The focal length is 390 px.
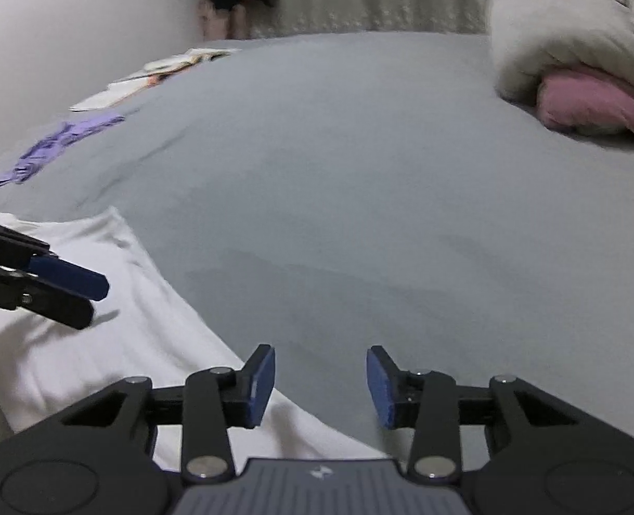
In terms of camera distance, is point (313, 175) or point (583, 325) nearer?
point (583, 325)

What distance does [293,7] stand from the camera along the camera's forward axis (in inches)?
90.27

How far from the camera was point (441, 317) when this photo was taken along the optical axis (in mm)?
212

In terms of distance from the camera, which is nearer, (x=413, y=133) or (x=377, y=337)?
(x=377, y=337)

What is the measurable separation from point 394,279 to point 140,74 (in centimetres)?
147.2

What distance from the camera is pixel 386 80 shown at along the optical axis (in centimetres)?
64.3

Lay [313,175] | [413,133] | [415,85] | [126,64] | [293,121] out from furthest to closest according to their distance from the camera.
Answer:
[126,64], [415,85], [293,121], [413,133], [313,175]

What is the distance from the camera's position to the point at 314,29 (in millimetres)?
2336

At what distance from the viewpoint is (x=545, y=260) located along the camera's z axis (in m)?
0.23

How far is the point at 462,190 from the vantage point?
0.32 m

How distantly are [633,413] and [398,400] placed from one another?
152 millimetres

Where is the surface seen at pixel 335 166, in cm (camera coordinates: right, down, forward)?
(1.8, -9.2, 38.5)

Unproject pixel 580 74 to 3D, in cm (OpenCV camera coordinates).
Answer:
(33.3, -23.5, 36.9)

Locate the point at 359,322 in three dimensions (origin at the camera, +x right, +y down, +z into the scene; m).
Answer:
(0.024, 0.037, 0.219)

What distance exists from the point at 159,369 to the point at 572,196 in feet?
1.15

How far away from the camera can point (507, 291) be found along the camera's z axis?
0.714 feet

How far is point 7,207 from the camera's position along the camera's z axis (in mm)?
496

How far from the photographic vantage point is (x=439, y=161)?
366mm

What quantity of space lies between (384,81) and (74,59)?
1.90m

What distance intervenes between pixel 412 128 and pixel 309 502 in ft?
1.51

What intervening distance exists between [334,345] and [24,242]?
0.751 ft

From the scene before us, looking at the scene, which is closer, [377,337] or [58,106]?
[377,337]

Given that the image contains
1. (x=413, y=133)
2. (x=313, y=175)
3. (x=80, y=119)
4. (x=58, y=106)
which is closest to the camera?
(x=313, y=175)
